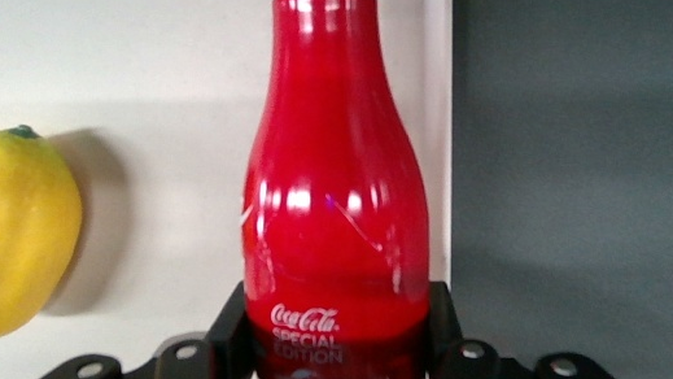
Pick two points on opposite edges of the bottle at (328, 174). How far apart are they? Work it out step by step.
True size: about 4.3 cm
Edges: (247, 174), (420, 174)
Size in pixels = 420 - 247 = 173 px
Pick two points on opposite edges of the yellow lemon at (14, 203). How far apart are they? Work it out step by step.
True size: about 7.1 cm
Edges: (14, 129), (14, 330)
Size in pixels = 330 - 129 = 201 px
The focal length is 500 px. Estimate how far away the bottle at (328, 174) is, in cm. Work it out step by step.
Depth = focal length * true size / size in pixels = 500 * 4.3 / 173 = 12.4 cm
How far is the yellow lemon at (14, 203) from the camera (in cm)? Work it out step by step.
Depth = focal length * true size / size in pixels = 500 * 7.1 / 201 = 17.7 cm
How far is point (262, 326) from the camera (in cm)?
12.5
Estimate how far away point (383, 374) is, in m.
0.123
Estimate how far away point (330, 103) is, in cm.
11.6
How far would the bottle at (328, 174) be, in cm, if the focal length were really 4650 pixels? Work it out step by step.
Depth = focal length * true size / size in pixels = 4650 * 4.3 / 173 = 115.6 cm
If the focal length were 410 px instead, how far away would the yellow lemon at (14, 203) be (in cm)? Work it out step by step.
Depth = focal length * true size / size in pixels = 410 * 7.1 / 201 = 14.5 cm
